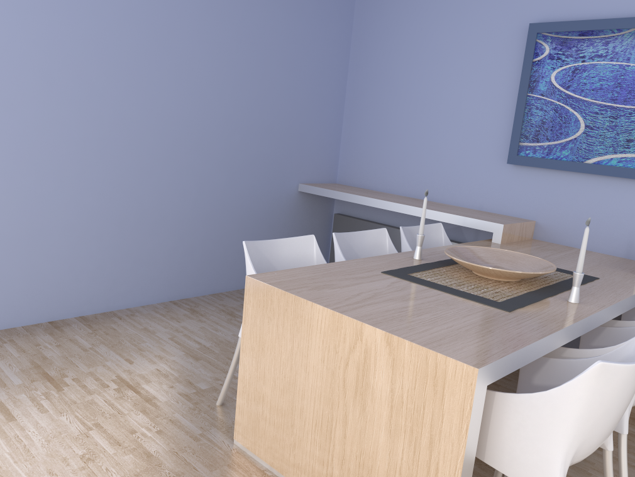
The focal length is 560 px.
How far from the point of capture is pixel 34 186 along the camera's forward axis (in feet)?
10.4

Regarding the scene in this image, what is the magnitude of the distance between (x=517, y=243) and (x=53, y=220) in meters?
2.82

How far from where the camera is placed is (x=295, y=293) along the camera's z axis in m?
1.99

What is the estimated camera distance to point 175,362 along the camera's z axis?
118 inches

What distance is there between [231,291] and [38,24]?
7.29 feet

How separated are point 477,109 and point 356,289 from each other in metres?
2.37

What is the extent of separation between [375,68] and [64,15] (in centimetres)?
239

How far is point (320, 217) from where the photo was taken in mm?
4898

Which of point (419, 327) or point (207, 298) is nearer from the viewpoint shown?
point (419, 327)

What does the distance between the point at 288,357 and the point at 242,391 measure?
339 millimetres

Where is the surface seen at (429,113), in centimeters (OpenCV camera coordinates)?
(85, -95, 424)

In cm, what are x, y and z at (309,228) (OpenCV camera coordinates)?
(-7, -8, 483)

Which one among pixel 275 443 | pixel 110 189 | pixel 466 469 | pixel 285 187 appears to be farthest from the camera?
pixel 285 187

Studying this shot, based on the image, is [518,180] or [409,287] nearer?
[409,287]

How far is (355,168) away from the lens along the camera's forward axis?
479 cm

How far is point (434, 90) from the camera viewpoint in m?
4.19

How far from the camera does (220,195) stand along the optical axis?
410 centimetres

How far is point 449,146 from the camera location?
4.14 metres

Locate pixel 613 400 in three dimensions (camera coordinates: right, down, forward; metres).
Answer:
(0.80, 0.44, 1.50)

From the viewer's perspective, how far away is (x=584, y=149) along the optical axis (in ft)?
11.2

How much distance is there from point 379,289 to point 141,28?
235cm

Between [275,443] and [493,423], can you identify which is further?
[275,443]

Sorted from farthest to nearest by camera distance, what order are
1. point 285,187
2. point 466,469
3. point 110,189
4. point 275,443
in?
1. point 285,187
2. point 110,189
3. point 275,443
4. point 466,469
